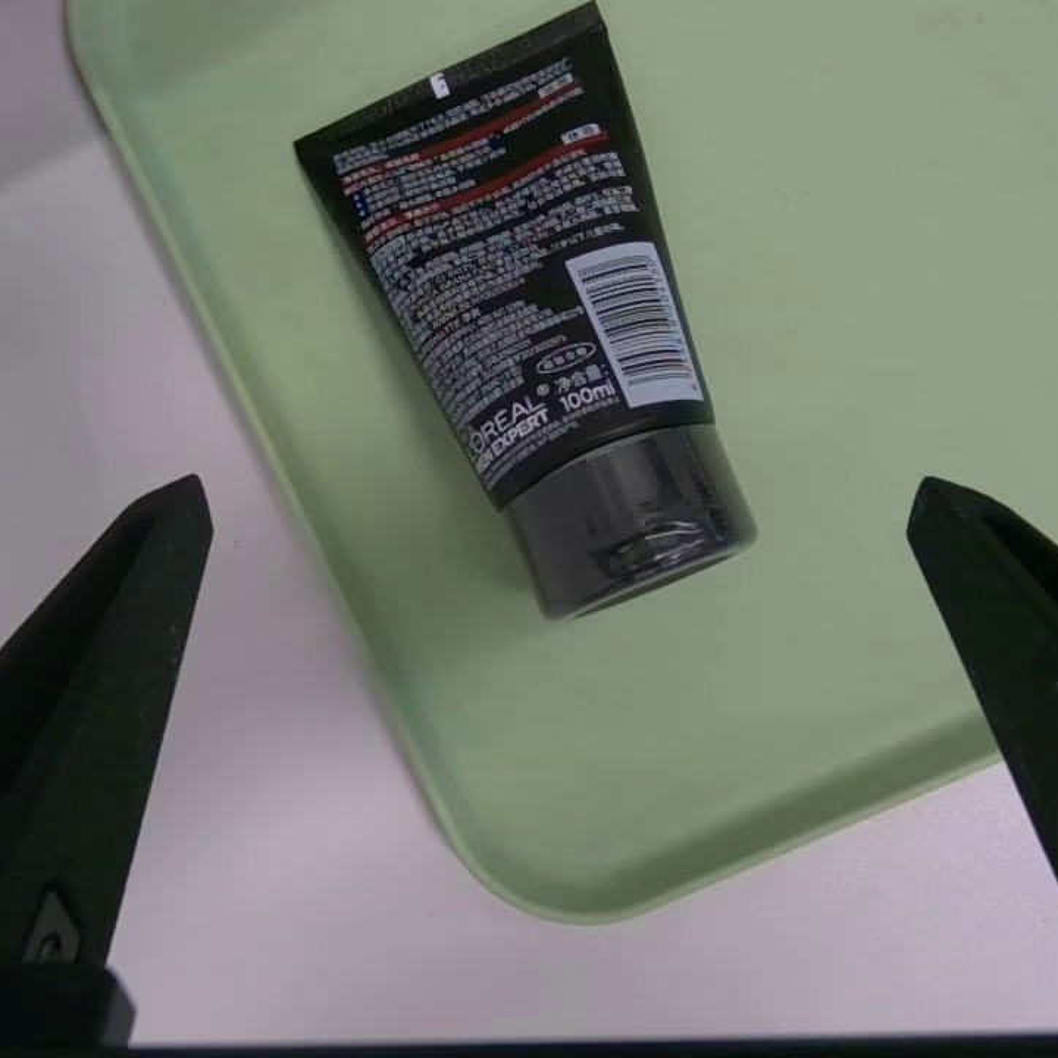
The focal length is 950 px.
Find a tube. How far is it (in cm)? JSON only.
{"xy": [523, 279], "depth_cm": 19.5}
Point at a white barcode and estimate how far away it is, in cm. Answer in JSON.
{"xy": [635, 325], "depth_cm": 18.8}
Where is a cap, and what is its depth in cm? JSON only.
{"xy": [631, 520], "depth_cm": 18.2}
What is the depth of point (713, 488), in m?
0.19
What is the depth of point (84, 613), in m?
0.10
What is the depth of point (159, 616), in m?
0.11
